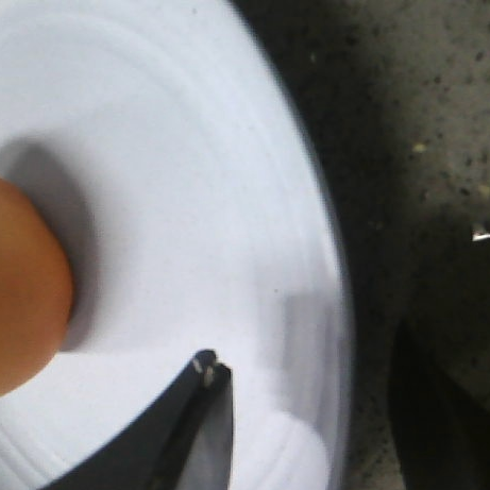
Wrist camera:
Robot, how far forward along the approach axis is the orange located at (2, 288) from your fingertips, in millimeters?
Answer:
32 mm.
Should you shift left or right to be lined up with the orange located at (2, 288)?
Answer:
Left.
